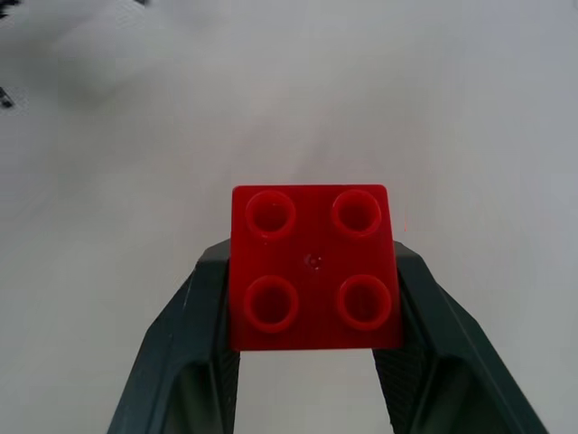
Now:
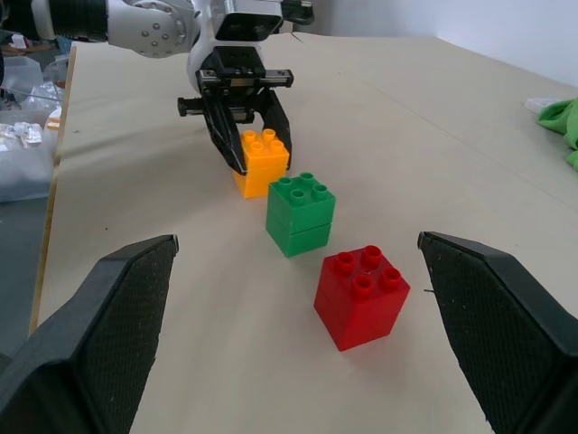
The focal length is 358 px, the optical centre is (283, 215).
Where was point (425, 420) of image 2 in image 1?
hidden
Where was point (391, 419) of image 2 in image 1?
hidden
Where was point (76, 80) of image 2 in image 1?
out of view
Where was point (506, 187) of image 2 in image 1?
[544, 44]
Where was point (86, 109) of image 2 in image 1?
out of view
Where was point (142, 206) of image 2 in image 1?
[57, 78]
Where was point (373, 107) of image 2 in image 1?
out of view
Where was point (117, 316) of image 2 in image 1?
on the gripper
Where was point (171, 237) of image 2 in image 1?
on the gripper
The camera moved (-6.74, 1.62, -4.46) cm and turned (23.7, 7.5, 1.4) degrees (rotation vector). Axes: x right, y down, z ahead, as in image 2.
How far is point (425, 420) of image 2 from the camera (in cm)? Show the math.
Match in image 1: hidden, so can't triangulate
Depth by eye ≈ 15.6 cm
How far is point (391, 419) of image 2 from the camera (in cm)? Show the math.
Match in image 1: hidden, so can't triangulate
Depth by eye ≈ 15.6 cm
